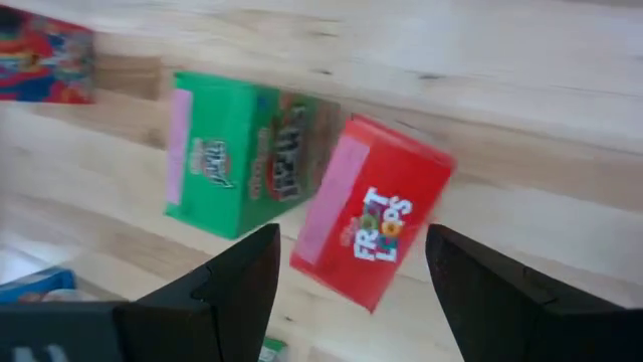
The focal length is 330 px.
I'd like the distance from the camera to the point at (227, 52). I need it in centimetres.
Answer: 26.6
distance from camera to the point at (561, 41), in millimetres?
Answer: 189
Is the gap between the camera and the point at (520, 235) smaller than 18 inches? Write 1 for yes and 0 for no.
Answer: 1
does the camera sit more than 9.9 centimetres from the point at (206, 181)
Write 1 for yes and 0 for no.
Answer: 1
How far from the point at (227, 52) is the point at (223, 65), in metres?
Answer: 0.011
